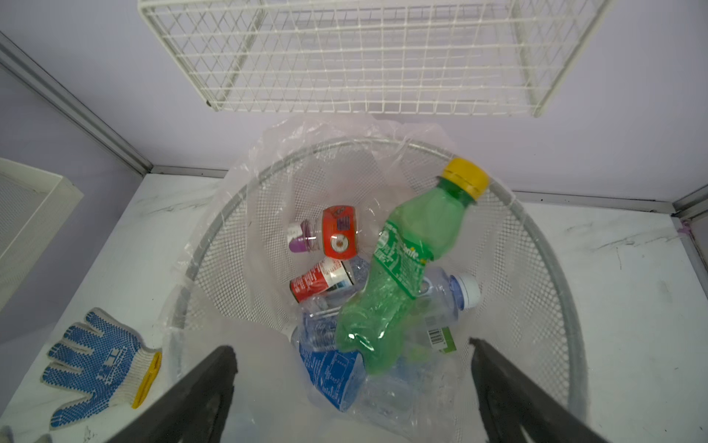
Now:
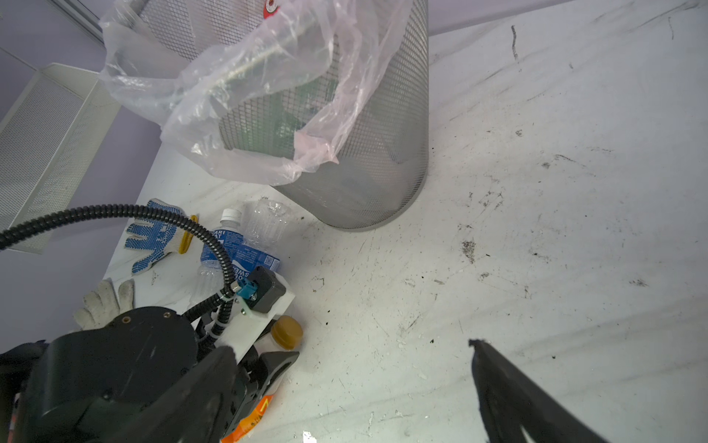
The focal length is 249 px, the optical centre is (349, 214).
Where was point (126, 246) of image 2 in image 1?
[45, 379]
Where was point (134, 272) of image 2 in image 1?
[54, 426]
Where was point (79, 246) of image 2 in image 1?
out of view
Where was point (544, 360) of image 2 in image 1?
out of view
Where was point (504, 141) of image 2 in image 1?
hidden
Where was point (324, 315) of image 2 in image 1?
out of view
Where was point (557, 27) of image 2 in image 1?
[539, 226]
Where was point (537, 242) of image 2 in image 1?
out of view
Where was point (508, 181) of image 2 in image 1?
hidden
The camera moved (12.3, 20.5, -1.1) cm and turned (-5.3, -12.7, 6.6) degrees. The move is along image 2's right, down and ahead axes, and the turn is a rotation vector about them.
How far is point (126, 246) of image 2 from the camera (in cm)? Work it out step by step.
Same point in image 1: (45, 379)
Lens distortion: small, but non-square pixels can throw off triangulation
Depth ≈ 56.5 cm
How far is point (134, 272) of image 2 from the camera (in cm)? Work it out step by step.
Same point in image 1: (54, 426)
Lens distortion: small, but non-square pixels can throw off triangulation
Depth ≈ 52.4 cm
